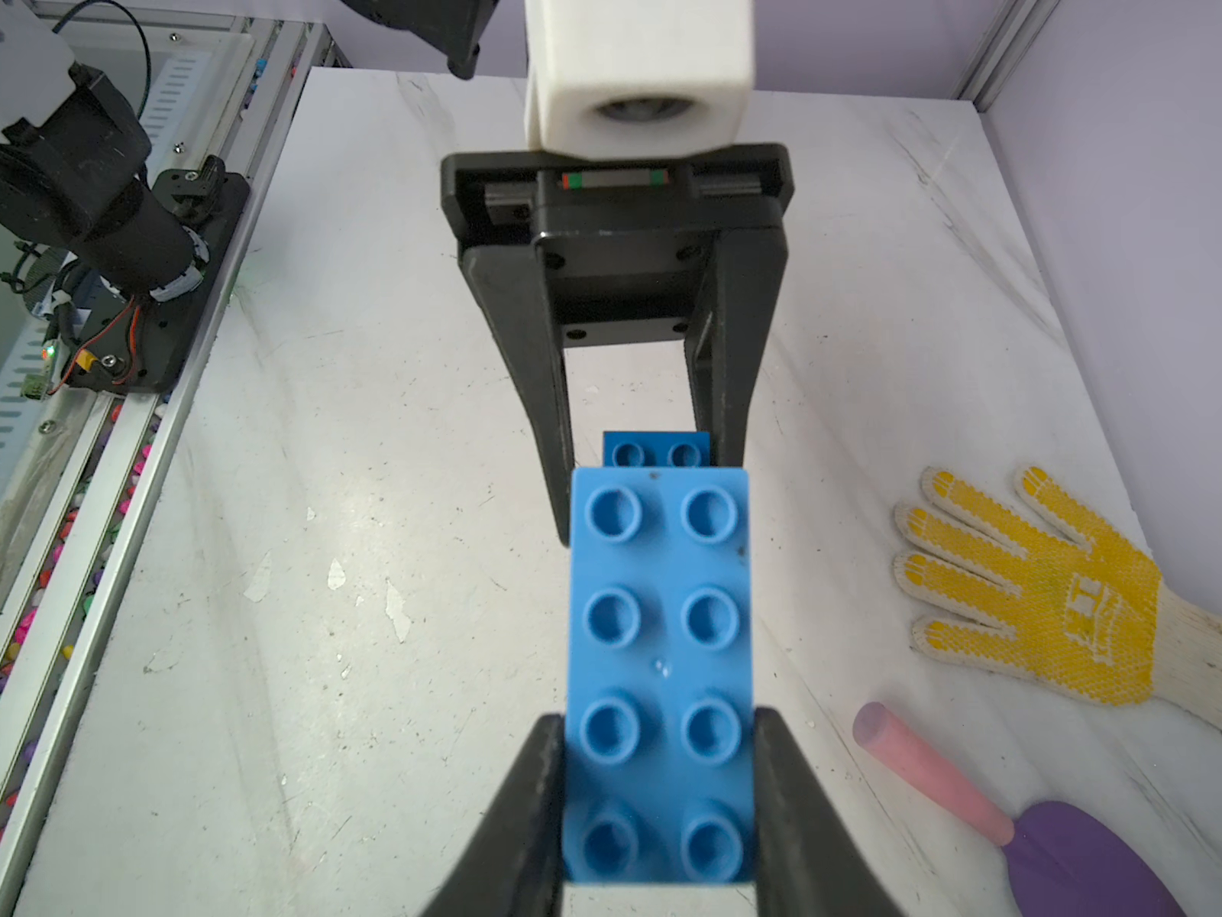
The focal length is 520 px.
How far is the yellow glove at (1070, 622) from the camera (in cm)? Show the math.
Actual size ≈ 12.8 cm
Edges: (1052, 690), (1100, 517)
Apparent size = √((1100 - 1052)² + (690 - 517)²) = 180 px
Distance = focal length · actual size / apparent size = 520 · 12.8 / 180 = 37.0 cm
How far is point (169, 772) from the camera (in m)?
0.290
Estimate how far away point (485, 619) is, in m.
0.332
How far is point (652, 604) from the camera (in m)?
0.090
